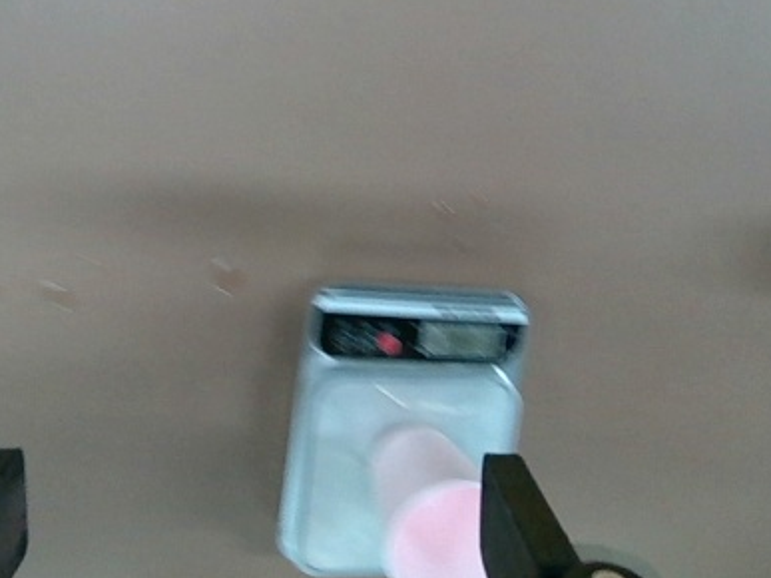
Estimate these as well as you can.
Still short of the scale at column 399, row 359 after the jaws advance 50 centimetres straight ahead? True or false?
false
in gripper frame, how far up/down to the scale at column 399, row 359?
Move the gripper 9 centimetres down.
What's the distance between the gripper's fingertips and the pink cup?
31 centimetres, roughly.
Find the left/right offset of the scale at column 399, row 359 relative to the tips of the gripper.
7 centimetres to the right or so.
